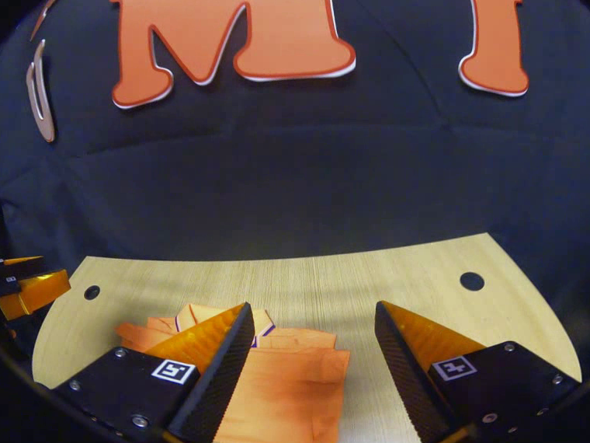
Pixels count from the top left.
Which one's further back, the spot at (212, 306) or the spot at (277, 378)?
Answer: spot at (212, 306)
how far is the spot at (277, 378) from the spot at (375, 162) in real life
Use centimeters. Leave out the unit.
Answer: 37.2
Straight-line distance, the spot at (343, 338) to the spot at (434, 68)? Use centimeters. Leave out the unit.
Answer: 44.9
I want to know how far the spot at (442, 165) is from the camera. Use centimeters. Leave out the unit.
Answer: 33.8
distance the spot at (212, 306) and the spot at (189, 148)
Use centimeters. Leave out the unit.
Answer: 30.1
